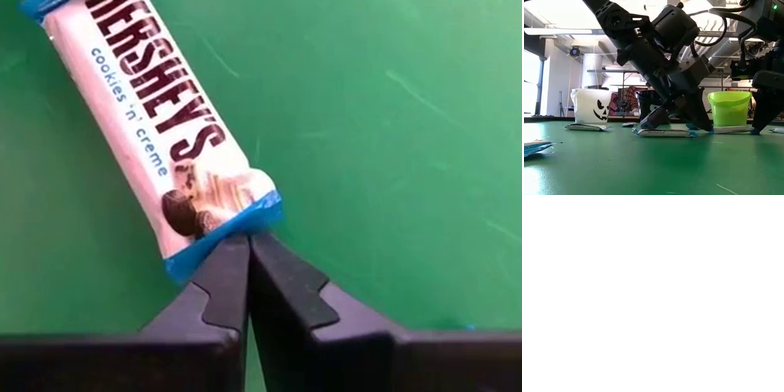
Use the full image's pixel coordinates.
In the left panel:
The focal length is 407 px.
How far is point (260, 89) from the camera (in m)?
0.107
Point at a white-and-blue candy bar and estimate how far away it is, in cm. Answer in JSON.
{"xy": [161, 121], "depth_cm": 10.0}
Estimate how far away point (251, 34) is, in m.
0.108
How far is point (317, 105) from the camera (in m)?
0.107
